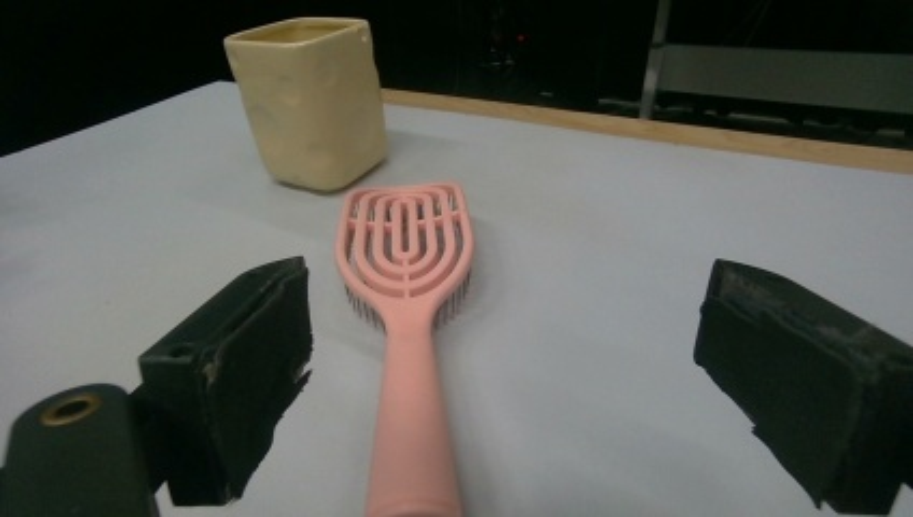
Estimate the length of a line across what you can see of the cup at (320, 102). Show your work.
True size ≈ 9.8 cm
Edges: (248, 121), (377, 88)
Size in the image = √((377 − 248)² + (121 − 88)²) = 133 px
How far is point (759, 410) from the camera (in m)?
0.077
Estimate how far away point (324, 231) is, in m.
0.322
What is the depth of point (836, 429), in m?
0.063
